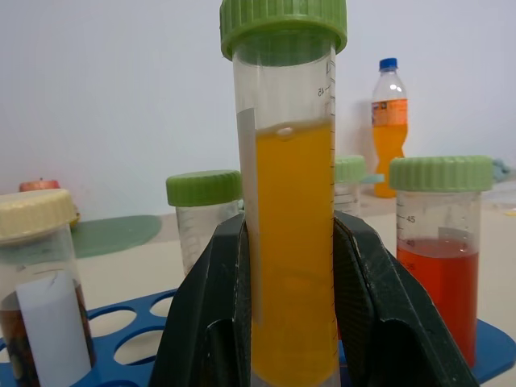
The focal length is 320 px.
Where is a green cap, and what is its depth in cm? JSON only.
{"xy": [454, 173], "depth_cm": 10.9}
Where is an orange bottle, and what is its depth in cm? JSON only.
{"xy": [389, 96], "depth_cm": 56.2}
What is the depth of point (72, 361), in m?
0.125
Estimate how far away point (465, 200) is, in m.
0.111
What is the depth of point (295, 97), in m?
0.077
